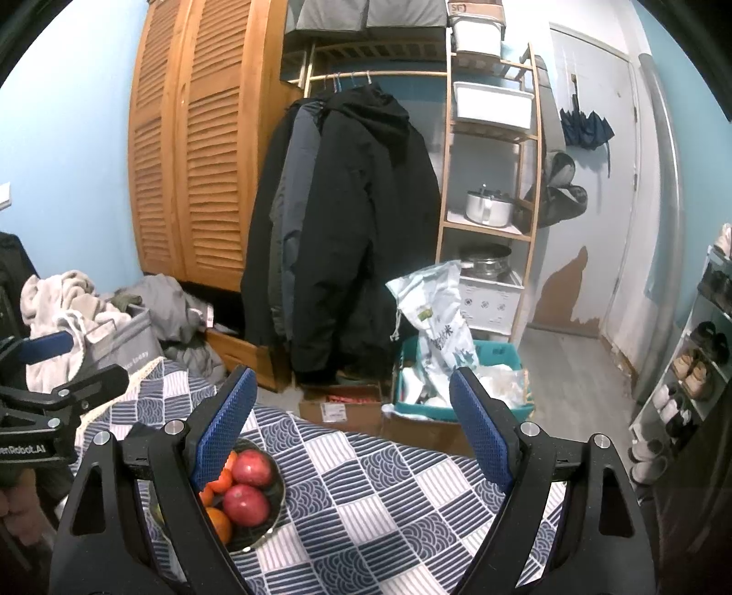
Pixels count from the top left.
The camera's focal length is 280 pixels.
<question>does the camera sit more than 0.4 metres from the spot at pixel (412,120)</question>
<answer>yes</answer>
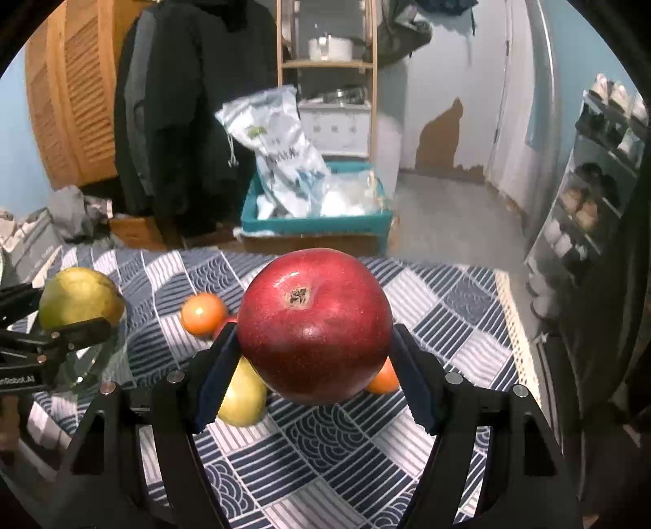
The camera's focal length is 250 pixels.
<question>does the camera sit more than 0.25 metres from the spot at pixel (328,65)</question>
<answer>yes</answer>
